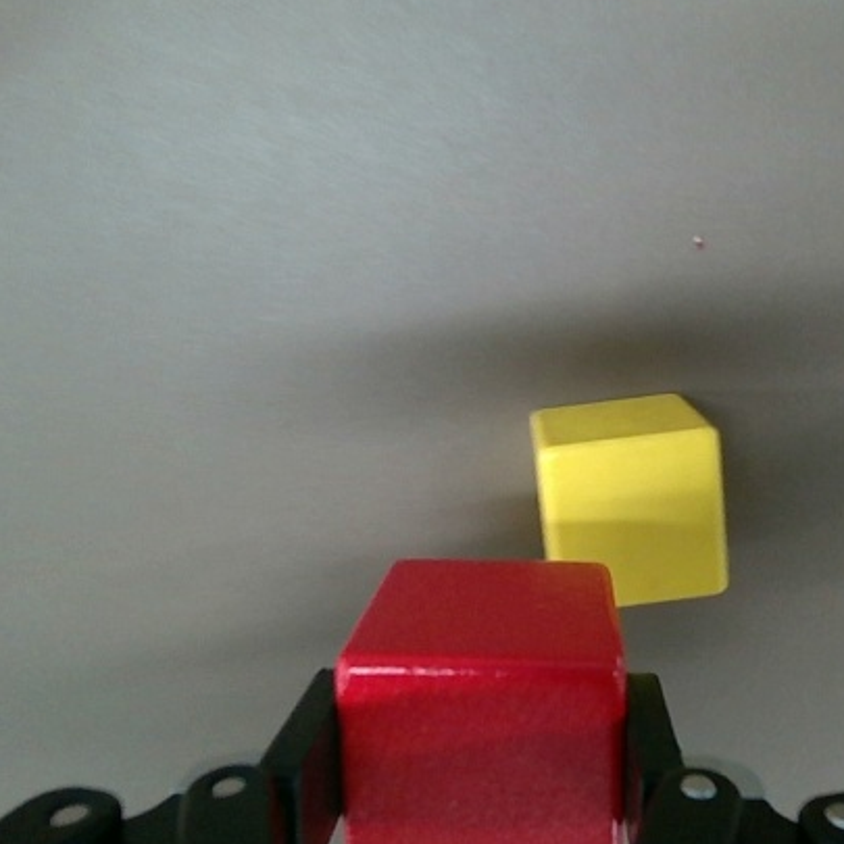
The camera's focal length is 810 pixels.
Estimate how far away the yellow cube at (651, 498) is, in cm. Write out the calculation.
True span ≈ 5.1 cm
Edges: (541, 511), (723, 491)
Apparent span = √((723 - 541)² + (511 - 491)²) = 183 px
Distance from the camera = focal length · true span / apparent span = 810 · 5.1 / 183 = 22.6 cm
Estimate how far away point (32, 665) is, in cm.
27.2
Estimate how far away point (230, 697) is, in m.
0.279
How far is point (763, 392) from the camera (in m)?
0.263
